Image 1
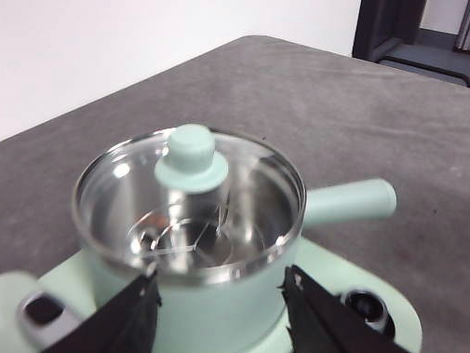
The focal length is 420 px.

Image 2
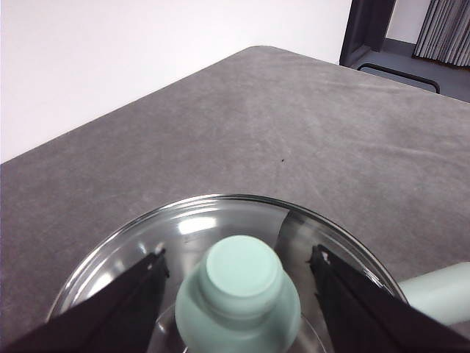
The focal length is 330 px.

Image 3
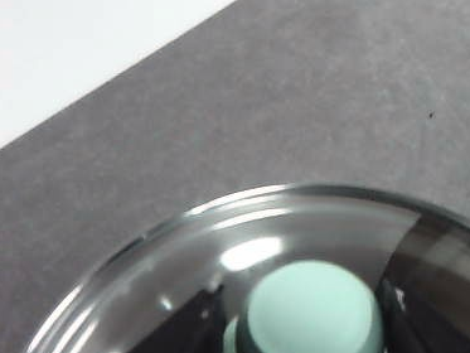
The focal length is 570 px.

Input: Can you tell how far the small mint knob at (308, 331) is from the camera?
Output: Close to 11.5 cm.
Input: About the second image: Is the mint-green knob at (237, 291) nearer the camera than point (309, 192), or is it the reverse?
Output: The mint-green knob at (237, 291) is nearer the lens.
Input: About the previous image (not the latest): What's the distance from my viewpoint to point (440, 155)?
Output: 49.4 cm, roughly.
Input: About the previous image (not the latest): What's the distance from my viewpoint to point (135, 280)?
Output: I'd estimate 9.5 cm.
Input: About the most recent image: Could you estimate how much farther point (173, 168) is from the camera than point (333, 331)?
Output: Point (173, 168) is farther by 33.8 cm.
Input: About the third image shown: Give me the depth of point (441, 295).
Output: 17.4 cm, roughly.
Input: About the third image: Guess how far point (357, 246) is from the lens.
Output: Point (357, 246) sits about 19.5 cm away.
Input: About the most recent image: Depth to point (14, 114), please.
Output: That's 51.2 cm.
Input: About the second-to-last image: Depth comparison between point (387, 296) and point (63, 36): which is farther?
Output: My answer is point (63, 36).
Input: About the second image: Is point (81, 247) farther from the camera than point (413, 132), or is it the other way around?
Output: Point (413, 132) sits farther back.
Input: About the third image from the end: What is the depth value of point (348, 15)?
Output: About 137.2 cm from the camera.
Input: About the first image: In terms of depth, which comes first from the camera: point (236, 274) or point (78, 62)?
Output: Closer: point (236, 274)
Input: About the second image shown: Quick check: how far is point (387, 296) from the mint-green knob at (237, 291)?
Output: Around 4.9 cm, point to point.
